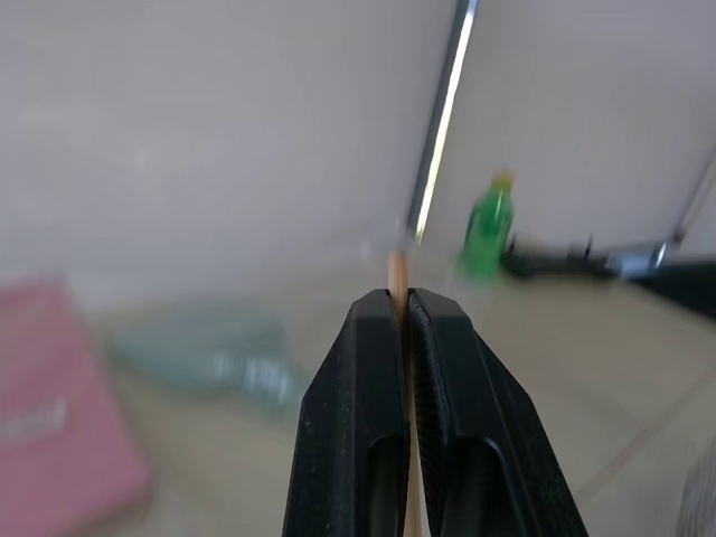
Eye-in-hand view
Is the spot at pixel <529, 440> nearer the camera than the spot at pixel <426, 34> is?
Yep.
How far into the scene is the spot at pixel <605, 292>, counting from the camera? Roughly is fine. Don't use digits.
Thirty-one inches.
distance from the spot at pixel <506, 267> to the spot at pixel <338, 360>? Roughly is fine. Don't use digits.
Twenty-nine inches.
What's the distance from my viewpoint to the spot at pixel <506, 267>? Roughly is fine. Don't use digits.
Thirty inches.
